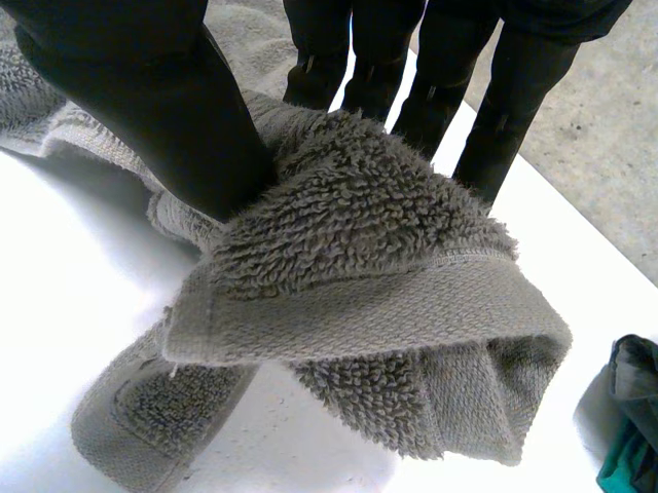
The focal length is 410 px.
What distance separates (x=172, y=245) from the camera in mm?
227

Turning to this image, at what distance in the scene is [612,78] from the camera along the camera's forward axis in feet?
1.700

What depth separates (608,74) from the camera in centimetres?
51.9

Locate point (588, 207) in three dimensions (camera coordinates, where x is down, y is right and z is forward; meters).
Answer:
(-0.051, 0.379, 0.579)

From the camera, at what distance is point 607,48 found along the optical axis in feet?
1.679

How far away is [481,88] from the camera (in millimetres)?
622

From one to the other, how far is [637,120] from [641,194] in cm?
9.7

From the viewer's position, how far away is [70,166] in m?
0.229

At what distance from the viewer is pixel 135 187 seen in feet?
0.783

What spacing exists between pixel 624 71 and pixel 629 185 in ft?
0.482

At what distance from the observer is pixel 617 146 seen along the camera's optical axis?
0.536 m

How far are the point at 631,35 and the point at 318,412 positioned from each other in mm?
587

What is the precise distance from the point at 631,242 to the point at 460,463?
49.9 cm

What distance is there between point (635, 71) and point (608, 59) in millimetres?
36

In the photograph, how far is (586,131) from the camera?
0.553 meters

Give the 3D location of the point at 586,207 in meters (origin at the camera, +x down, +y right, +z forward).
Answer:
(-0.051, 0.377, 0.581)

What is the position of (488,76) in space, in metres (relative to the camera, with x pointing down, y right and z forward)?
(-0.252, 0.247, 0.609)
